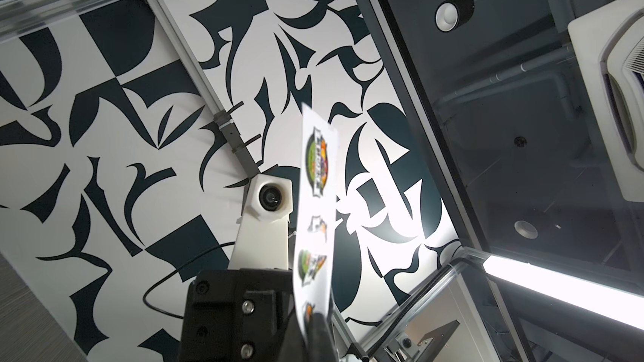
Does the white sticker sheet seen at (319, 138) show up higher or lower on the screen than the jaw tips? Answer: higher
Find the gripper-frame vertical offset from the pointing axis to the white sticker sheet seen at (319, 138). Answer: up 6.1 centimeters
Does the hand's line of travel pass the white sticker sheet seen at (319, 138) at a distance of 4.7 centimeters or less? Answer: no
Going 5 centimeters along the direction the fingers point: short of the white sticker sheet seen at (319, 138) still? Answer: no
